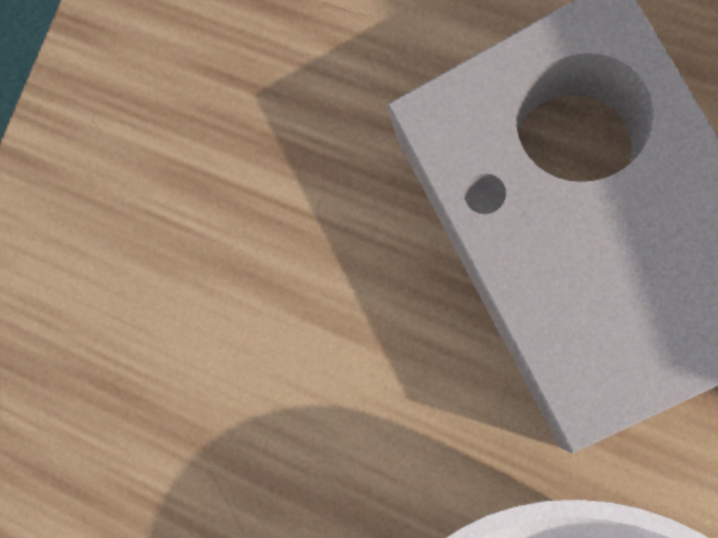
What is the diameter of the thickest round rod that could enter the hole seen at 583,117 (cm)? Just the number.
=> 3.1
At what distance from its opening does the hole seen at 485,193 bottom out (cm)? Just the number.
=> 0.9
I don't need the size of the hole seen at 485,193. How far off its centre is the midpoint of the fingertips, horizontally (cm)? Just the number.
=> 9.4
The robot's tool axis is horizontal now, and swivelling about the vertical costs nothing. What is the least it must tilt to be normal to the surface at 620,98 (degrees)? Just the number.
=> 0
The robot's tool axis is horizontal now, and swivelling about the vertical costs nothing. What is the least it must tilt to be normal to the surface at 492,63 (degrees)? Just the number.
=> 90
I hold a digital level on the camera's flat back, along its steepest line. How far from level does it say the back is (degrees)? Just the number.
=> 12
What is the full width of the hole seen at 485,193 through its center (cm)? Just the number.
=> 1.0
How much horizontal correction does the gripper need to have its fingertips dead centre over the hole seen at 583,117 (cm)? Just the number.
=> 12.0
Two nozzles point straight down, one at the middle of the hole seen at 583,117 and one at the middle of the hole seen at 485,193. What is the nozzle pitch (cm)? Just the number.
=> 2.9
